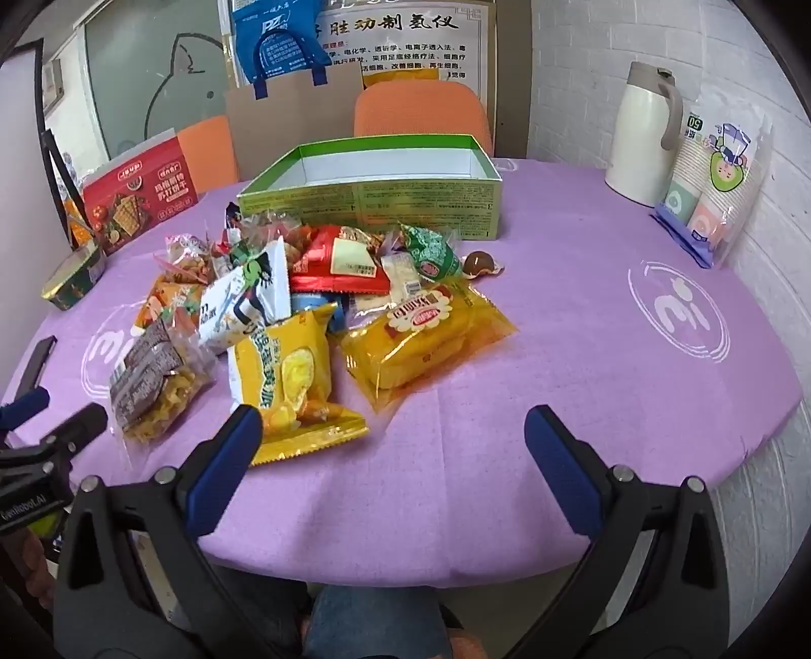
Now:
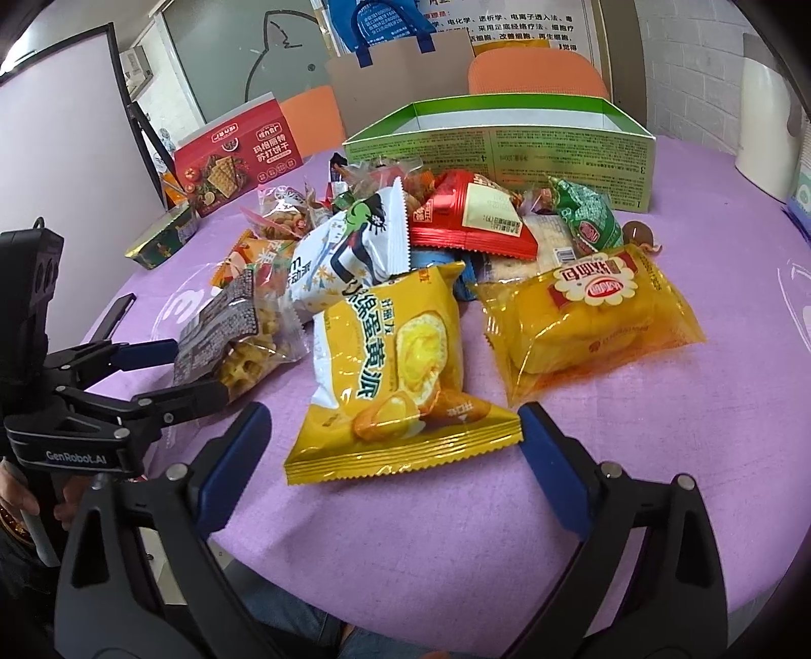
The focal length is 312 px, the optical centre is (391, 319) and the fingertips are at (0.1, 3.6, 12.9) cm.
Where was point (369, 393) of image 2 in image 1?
[267, 404]
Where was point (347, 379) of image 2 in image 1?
[252, 395]
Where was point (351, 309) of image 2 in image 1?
[252, 345]
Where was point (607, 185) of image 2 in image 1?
[458, 221]
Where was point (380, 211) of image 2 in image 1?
[268, 267]
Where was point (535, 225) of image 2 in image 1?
[390, 264]
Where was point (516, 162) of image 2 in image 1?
[380, 209]
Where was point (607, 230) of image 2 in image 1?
[446, 265]
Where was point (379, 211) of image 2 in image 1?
[267, 267]
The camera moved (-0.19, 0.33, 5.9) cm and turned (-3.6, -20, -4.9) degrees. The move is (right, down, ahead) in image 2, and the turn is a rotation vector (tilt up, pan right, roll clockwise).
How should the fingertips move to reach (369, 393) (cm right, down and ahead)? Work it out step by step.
In image 1: (267, 404)
Lens distortion: too large to triangulate
Estimated depth ≈ 10.7 cm
Right of the camera = (x - centre x) * depth / focal length = (369 - 391) * 10.7 / 312 = -0.8 cm
Down from the camera = (y - centre y) * depth / focal length = (393 - 319) * 10.7 / 312 = 2.5 cm
From the fingertips = (right, down, depth) - fingertips = (-0.8, 2.5, 10.7) - (0.1, 3.6, 12.9) = (-0.9, -1.1, -2.2) cm
Would the fingertips close on that exact spot? maybe
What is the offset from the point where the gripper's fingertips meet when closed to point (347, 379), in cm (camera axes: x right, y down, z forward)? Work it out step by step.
In image 1: (252, 395)
Lens distortion: too large to triangulate
Estimated depth ≈ 11.6 cm
Right of the camera = (x - centre x) * depth / focal length = (347 - 391) * 11.6 / 312 = -1.6 cm
Down from the camera = (y - centre y) * depth / focal length = (379 - 319) * 11.6 / 312 = 2.2 cm
From the fingertips = (right, down, depth) - fingertips = (-1.6, 2.2, 11.6) - (0.1, 3.6, 12.9) = (-1.7, -1.4, -1.3) cm
Would the fingertips close on that exact spot? maybe
